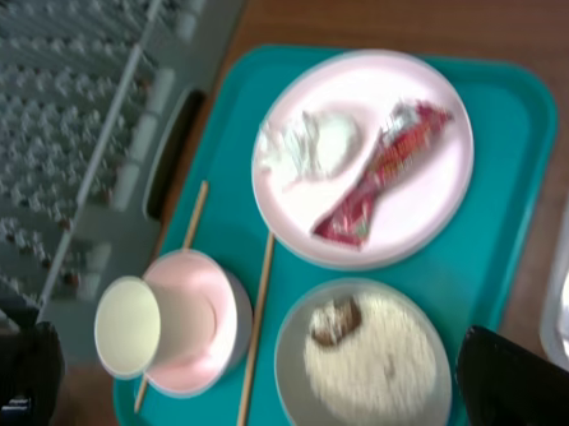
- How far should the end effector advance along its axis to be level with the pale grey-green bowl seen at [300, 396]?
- 0.149 metres
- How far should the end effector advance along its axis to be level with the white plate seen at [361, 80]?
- 0.301 metres
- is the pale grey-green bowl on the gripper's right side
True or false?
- true
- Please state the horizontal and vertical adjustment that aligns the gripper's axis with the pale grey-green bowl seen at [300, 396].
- 0.031 metres right and 0.197 metres down
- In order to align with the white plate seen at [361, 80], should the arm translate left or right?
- right
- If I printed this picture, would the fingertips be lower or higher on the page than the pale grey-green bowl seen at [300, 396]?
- higher
